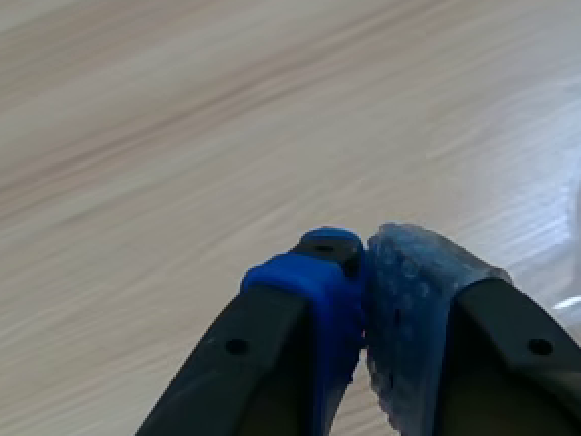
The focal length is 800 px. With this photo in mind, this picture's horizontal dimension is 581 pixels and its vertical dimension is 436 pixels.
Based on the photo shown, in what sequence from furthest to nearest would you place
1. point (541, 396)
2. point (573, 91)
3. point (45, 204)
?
1. point (45, 204)
2. point (573, 91)
3. point (541, 396)

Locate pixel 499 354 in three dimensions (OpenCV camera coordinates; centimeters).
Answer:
(1.6, 1.0, 6.0)

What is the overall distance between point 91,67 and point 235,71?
0.098m

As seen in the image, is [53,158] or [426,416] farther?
[53,158]

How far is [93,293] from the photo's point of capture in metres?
0.415

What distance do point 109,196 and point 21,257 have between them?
0.192 feet

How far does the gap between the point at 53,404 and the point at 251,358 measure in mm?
341

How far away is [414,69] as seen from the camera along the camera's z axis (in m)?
0.459

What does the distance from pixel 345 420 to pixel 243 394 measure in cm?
29.4

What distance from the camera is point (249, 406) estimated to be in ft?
0.213

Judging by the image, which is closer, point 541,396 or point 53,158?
point 541,396

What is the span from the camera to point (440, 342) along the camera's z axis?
68 millimetres

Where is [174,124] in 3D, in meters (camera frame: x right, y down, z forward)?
(-0.068, -0.055, 0.471)

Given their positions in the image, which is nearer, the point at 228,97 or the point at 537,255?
the point at 537,255

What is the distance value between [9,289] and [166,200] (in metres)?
0.096

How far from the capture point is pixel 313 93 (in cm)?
46.4

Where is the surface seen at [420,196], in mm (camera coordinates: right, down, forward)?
(67, -11, 409)

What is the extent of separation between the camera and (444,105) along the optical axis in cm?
44.0

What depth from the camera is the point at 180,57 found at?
503mm

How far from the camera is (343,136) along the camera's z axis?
44.2 centimetres

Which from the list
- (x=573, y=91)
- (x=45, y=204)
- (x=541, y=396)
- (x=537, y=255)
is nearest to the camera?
(x=541, y=396)

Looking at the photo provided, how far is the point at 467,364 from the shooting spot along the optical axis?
0.065 meters

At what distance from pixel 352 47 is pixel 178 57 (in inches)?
4.34
